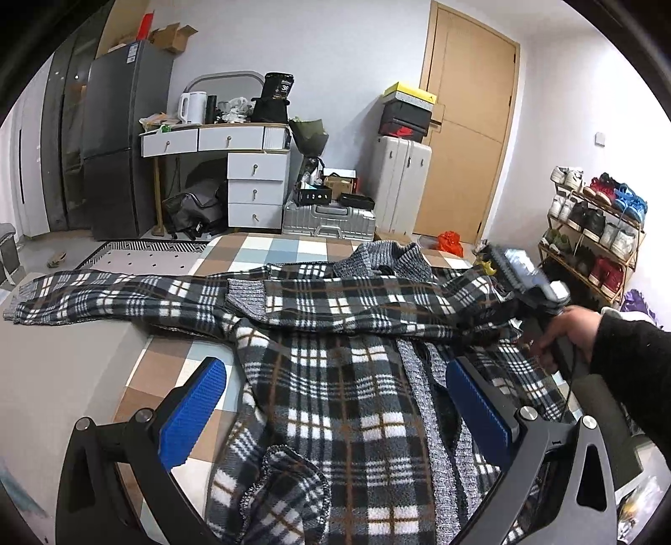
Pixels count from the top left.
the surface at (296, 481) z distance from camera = 162 millimetres
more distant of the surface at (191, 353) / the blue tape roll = Not found
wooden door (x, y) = (465, 125)
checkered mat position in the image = (269, 247)
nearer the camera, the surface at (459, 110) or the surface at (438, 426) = The surface at (438, 426)
